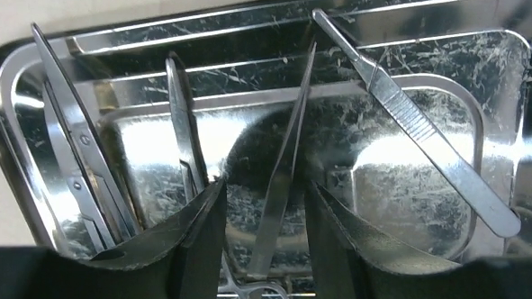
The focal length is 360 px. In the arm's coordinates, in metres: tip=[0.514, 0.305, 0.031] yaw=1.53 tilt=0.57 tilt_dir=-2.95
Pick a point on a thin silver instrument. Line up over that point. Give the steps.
Thin silver instrument: pixel (496, 213)
Spot straight below the gripper: (267, 182)
Gap right in the picture ≈ 0.096 m
Gap up in the picture ≈ -0.008 m
Picture right, in the arm's axes = (cos(yaw), sin(yaw)) = (cos(1.53), sin(1.53)) = (0.041, 0.999)
Picture up, in the arm's axes = (-sin(yaw), cos(yaw)) = (-0.999, 0.041)
Move = gap right × picture right + gap up × picture up = 0.096 × (0.041, 0.999) + (-0.008) × (-0.999, 0.041) = (0.012, 0.096) m
Target = tip + move = (0.514, 0.305) + (0.012, 0.096) = (0.526, 0.401) m
Distance to move = √(0.012² + 0.096²) = 0.097 m
Lined up to begin with (within 0.02 m)? 0.097 ≥ 0.02, so no
